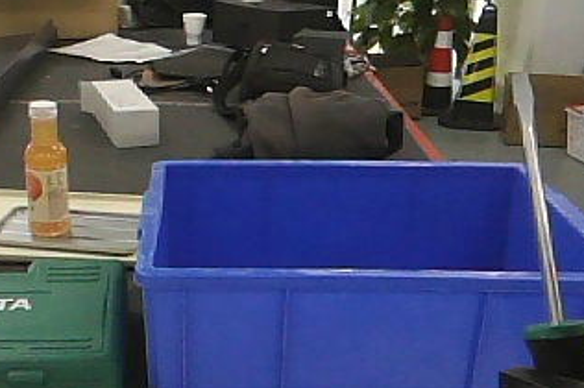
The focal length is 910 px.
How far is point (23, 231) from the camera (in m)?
1.387
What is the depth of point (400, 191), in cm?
116.5
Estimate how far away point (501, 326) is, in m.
0.896
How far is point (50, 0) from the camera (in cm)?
267.8
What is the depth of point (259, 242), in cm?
120.2
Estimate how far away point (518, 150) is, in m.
0.375
